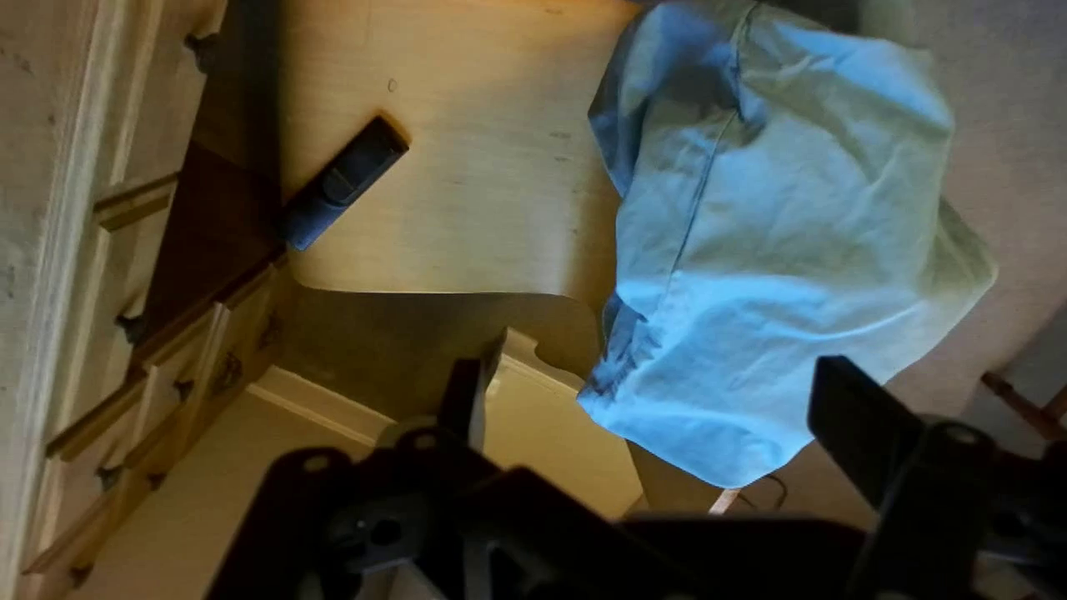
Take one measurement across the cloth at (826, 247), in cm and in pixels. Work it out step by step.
True size ≈ 21.7 cm
Edges: (617, 238), (988, 254)
Size in the image = √((988 - 617)² + (254 - 238)²) = 371 px
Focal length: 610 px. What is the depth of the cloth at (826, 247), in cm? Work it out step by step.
Depth = focal length × true size / size in the image = 610 × 21.7 / 371 = 35.7 cm
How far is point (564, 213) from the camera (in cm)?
75.5
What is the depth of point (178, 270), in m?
0.808
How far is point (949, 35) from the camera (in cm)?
98.3
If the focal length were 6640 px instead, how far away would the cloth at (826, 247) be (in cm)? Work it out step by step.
Depth = focal length × true size / size in the image = 6640 × 21.7 / 371 = 388.4 cm
